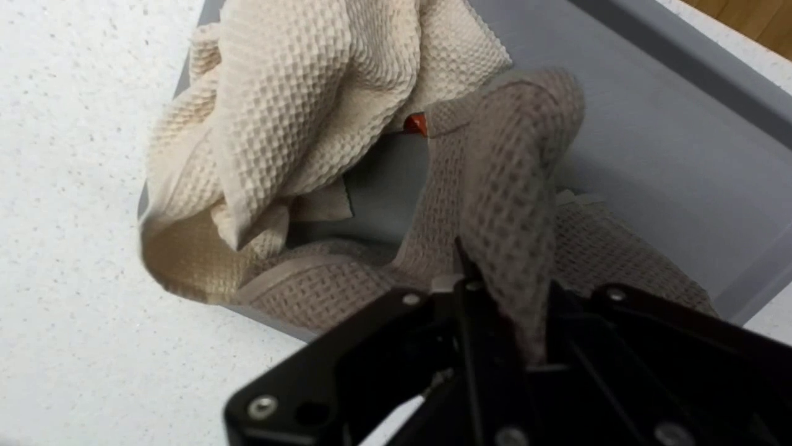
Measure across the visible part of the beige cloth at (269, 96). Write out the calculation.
True span ~ 10.3 cm
Endpoints: (204, 26), (341, 173)
Span in pixels = sqrt((341 - 204)**2 + (173 - 26)**2) = 201 px
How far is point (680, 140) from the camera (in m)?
0.287
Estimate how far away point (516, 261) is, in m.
0.120
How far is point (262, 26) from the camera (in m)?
0.210
